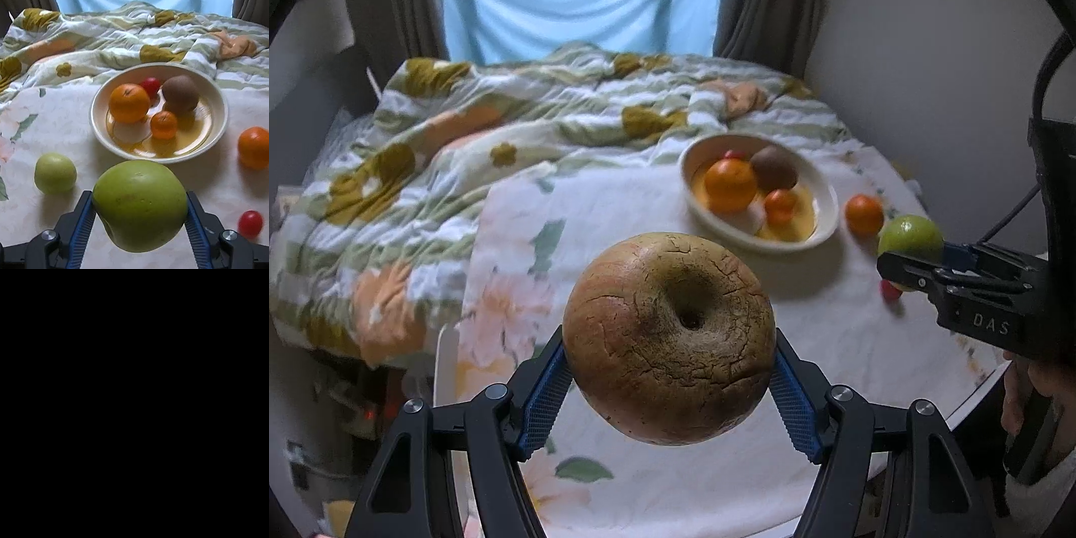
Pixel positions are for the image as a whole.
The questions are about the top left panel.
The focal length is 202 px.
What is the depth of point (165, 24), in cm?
92.1
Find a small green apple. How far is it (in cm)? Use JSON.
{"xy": [55, 172], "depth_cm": 22.1}
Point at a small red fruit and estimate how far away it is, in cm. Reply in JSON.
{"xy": [150, 85], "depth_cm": 31.4}
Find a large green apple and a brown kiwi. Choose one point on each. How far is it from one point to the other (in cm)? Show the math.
Large green apple: pixel (140, 210), depth: about 8.7 cm
Brown kiwi: pixel (181, 98), depth: about 27.6 cm
Offset in the image plane: about 11.4 cm
Depth offset = 27.6 - 8.7 = 18.9 cm
Total distance = sqrt(offset in the image plane^2 + depth offset^2) = sqrt(11.4^2 + 18.9^2) = 22.1 cm
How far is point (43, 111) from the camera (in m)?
0.35
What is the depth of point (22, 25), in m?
0.86
